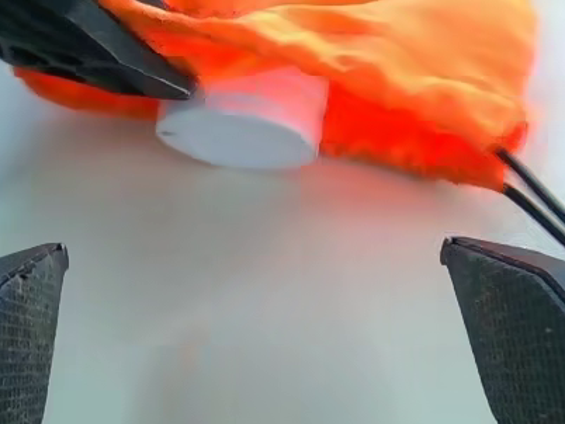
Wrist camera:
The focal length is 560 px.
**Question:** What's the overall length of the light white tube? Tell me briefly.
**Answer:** 4.2 centimetres.

